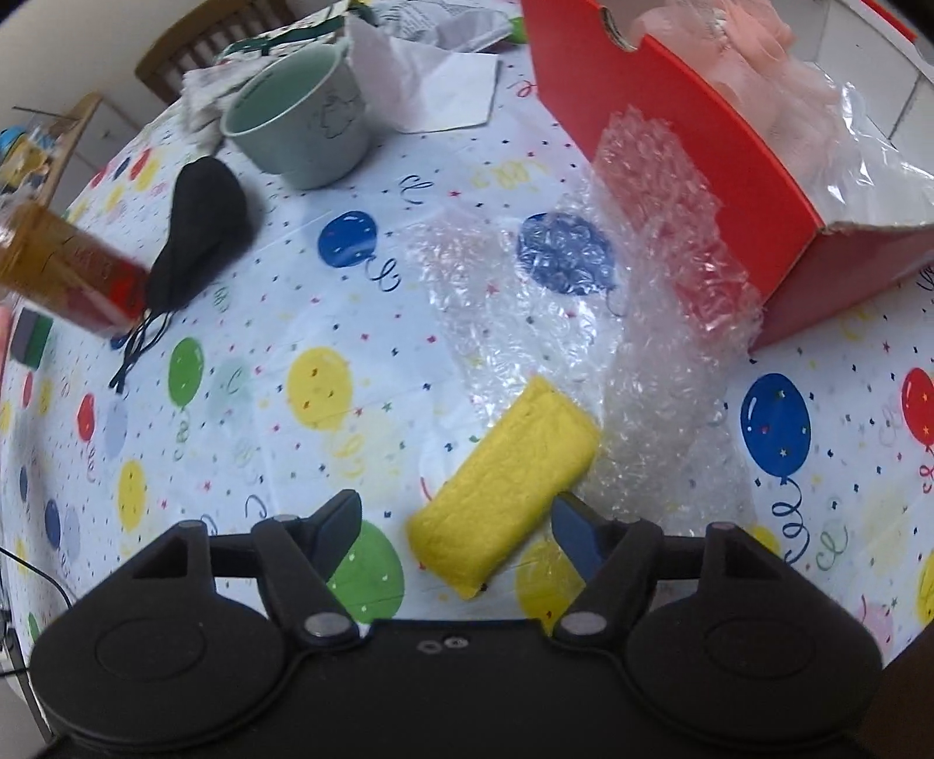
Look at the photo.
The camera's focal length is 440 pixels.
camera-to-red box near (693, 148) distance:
111 millimeters
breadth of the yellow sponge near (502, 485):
41 millimeters
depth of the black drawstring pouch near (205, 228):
245 millimeters
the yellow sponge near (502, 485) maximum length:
93 millimeters
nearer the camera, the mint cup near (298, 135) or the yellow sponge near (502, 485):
The yellow sponge
